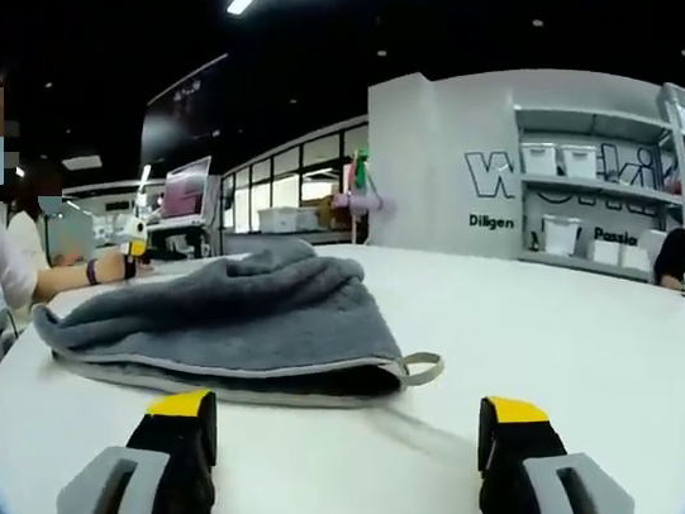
[request] how far away is the spot at pixel (x=472, y=422) from the spot at pixel (x=447, y=301)
[inches]
[reply] 7.5
[request] I want to know how far the spot at pixel (x=398, y=82) is from the camera. [inches]
[reply] 91.7
[request] The spot at pixel (x=277, y=482) is how far from the camera, in inches?
[reply] 3.1
[request] I'd like the distance from the camera to the spot at pixel (x=472, y=422). [inches]
[reply] 4.2
[request] camera to the spot at pixel (x=157, y=412) distance pls
[inches]
[reply] 2.7
[request] What distance separates the spot at pixel (x=408, y=161) from the camera, in inches?
[reply] 93.7
[request] I want to know how far the spot at pixel (x=495, y=417) is from the camera. [inches]
[reply] 2.8
